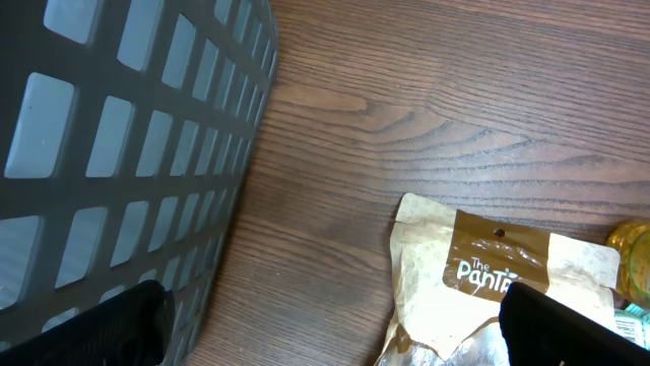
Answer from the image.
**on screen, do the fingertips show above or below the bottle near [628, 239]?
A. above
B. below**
B.

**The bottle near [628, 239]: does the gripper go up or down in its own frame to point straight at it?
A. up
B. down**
B.

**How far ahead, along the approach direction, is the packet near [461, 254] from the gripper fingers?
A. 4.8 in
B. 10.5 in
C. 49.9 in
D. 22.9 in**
A.

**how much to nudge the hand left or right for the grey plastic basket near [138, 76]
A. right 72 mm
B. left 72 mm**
B.

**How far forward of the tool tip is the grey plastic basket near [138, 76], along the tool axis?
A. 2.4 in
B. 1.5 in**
A.

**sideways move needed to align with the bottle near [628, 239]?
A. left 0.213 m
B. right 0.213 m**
B.

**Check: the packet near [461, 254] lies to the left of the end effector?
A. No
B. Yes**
A.

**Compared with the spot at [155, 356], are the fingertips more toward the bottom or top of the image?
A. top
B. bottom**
A.

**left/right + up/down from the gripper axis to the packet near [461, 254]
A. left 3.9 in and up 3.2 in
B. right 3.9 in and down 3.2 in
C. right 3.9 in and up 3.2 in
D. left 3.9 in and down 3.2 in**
B.

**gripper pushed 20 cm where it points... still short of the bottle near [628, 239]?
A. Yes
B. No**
B.

